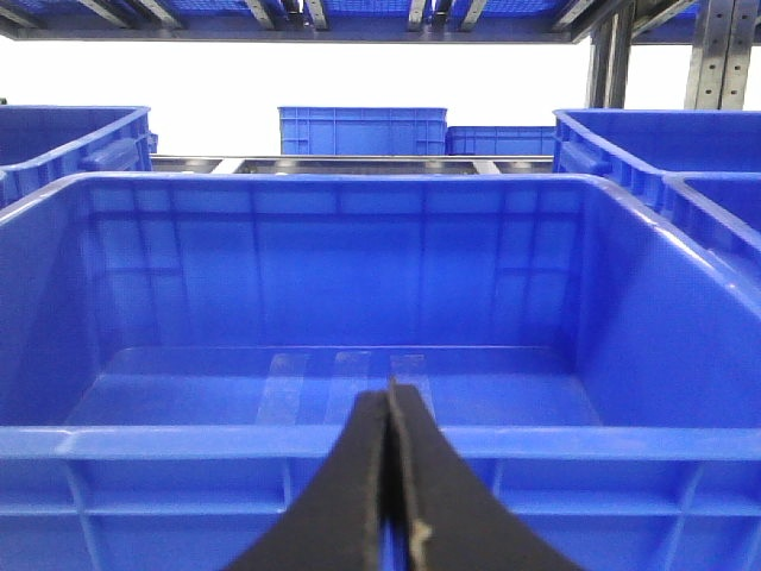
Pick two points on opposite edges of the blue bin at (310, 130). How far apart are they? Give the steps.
Actual span: about 42.7 cm
Opposite edges: (280, 130), (445, 132)
Span in pixels = sqrt((445 - 280)^2 + (132 - 130)^2) = 165 px
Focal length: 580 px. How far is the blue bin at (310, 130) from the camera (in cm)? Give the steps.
Depth = focal length * actual span / span in pixels = 580 * 42.7 / 165 = 150.1 cm
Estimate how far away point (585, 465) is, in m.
0.197
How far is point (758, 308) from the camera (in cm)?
27.1
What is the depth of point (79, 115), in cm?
77.1
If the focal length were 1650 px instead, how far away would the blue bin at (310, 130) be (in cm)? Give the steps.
Depth = focal length * actual span / span in pixels = 1650 * 42.7 / 165 = 427.0 cm
